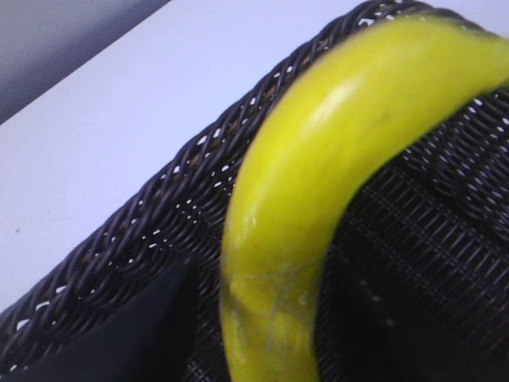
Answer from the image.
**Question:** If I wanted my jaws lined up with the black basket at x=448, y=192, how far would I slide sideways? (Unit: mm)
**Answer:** 108 mm right.

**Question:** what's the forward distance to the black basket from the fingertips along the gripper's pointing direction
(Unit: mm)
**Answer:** 109 mm.

